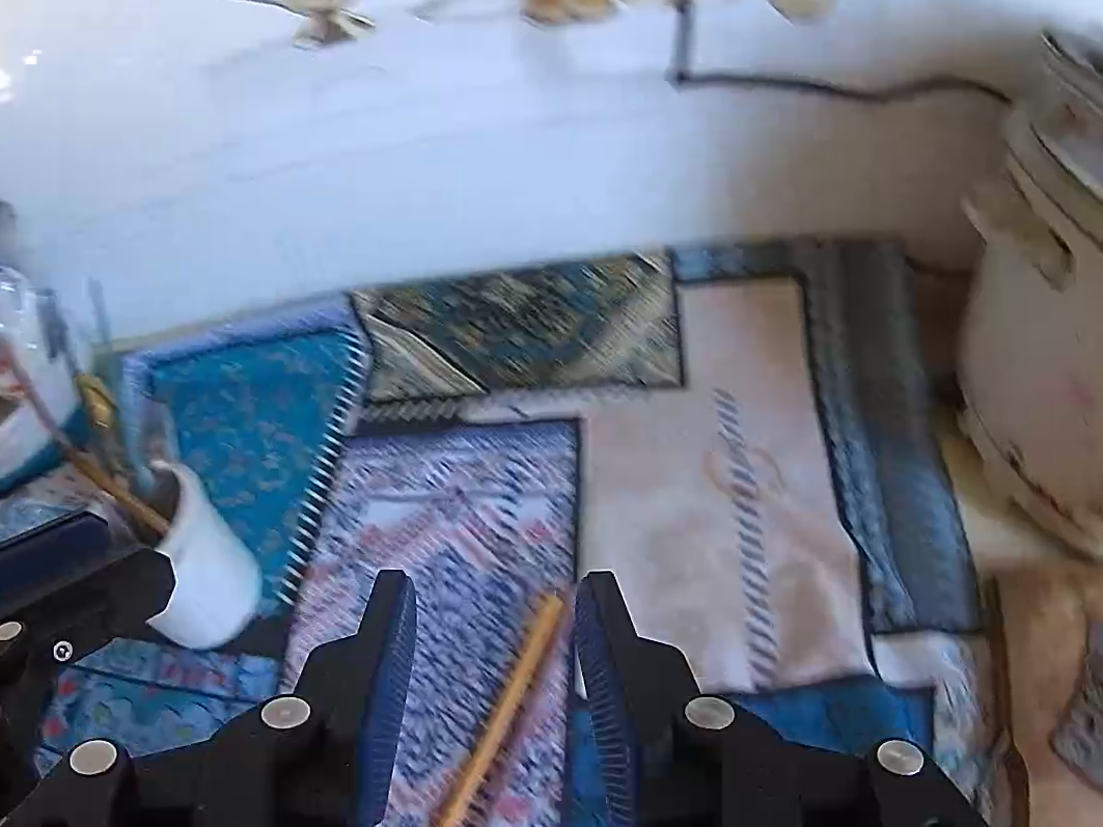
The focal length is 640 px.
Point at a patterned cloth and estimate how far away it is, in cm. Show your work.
Position in the image: (560, 327)
Endpoints: (373, 353), (675, 317)
Span in pixels = √((675 - 373)² + (353 - 317)²) = 304 px
True span ≈ 24.0 cm
Distance from the camera = focal length × true span / span in pixels = 640 × 24.0 / 304 = 50.5 cm
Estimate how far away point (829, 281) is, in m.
0.402
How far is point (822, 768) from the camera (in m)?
0.068
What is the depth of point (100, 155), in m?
0.403
